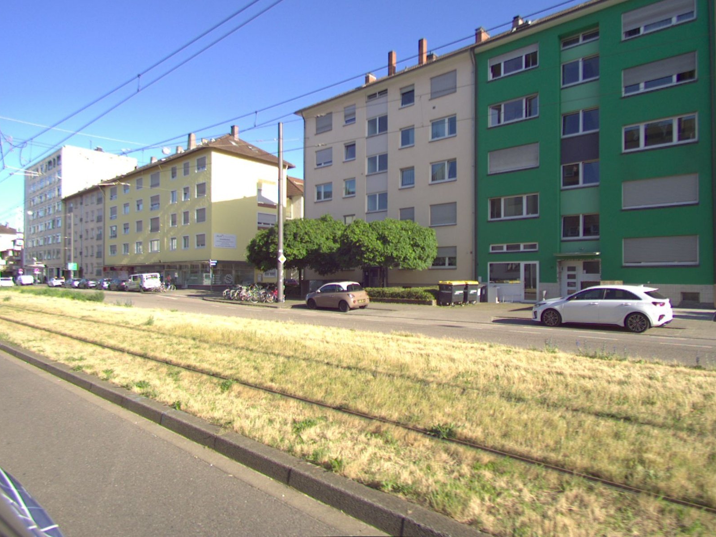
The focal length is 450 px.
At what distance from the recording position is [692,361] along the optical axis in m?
7.95

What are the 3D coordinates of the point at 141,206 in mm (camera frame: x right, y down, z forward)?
(-28894, -8125, 60267)

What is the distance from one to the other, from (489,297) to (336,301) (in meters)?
9.55

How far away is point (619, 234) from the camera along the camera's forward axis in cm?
2227

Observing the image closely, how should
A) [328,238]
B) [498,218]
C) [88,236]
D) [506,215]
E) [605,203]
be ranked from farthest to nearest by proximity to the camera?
[88,236]
[328,238]
[506,215]
[498,218]
[605,203]

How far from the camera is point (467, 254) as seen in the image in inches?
1102

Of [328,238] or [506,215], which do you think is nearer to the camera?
[506,215]

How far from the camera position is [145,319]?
1296 cm

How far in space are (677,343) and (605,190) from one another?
46.2 feet

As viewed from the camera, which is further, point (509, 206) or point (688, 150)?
point (509, 206)

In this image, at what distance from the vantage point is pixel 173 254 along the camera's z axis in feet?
178

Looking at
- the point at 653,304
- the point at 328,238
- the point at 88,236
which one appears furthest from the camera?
the point at 88,236

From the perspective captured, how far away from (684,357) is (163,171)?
191ft

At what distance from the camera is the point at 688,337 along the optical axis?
41.4 ft

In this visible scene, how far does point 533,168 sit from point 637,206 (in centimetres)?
575

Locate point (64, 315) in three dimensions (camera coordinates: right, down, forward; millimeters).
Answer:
(-9672, 1506, 14927)

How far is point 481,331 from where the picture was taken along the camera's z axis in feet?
43.1

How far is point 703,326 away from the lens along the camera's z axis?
1455 cm

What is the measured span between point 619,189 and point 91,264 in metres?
76.3

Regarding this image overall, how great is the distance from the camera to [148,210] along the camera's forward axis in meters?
58.9

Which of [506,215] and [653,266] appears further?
[506,215]

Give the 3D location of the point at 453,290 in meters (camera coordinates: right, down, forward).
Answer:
(5.09, 1.12, 23.55)

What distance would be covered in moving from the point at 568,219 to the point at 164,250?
4744 centimetres
